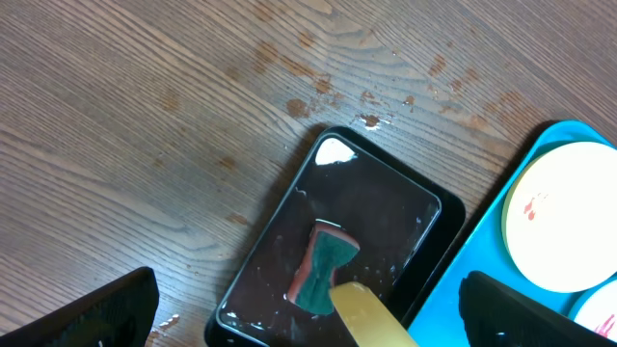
[request] Report x, y, z in centimeters for the sponge, relative to the camera, with axes x right, y up, z backward.
[reply] [2.6, -8.1, -34.0]
